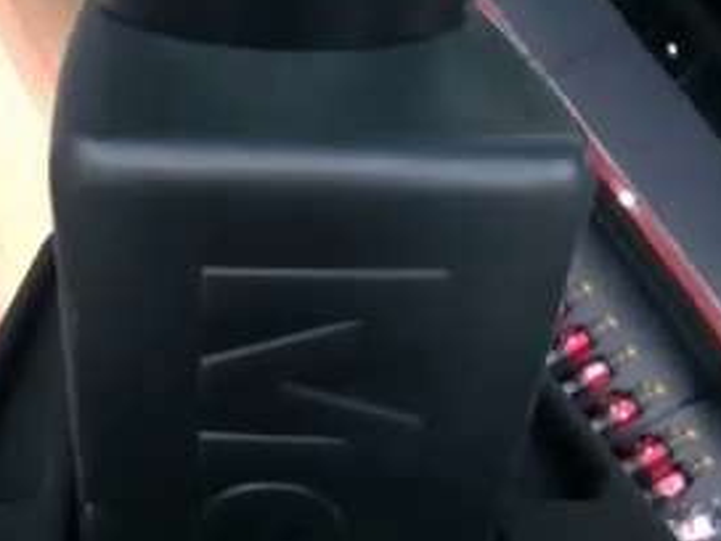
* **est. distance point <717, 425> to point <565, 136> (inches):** 82.0
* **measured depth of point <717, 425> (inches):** 78.3
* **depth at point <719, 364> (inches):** 77.4
